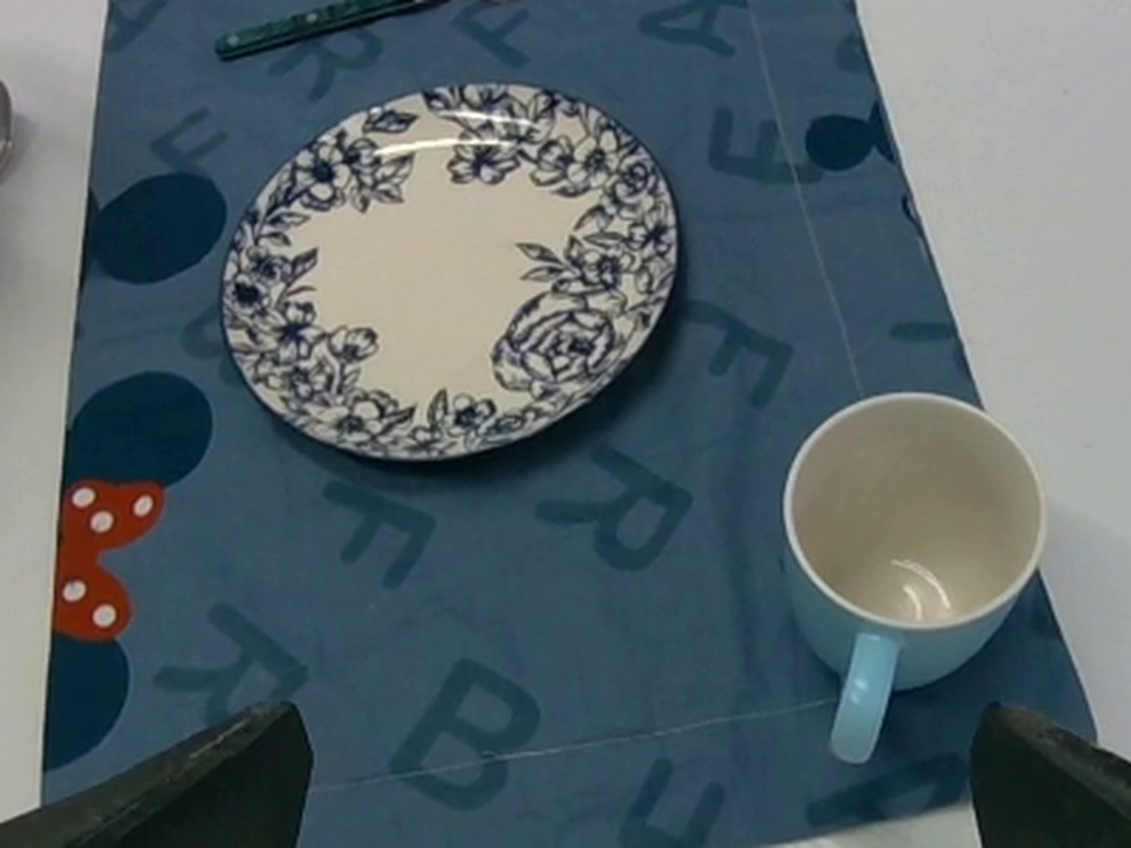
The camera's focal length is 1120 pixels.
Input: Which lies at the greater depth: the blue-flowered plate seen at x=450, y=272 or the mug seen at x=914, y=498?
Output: the blue-flowered plate
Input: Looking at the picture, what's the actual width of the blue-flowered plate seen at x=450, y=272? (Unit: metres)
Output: 0.212 m
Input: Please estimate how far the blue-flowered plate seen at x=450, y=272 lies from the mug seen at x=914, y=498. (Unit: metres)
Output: 0.251 m
